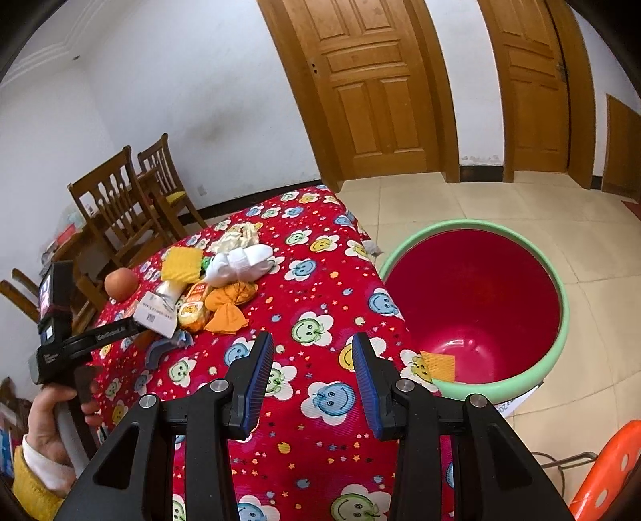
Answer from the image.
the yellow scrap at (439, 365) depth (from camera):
37.6 centimetres
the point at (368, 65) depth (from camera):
117.8 centimetres
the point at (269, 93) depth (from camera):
130.2 centimetres
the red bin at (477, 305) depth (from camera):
35.0 centimetres
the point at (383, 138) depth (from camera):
154.0 centimetres
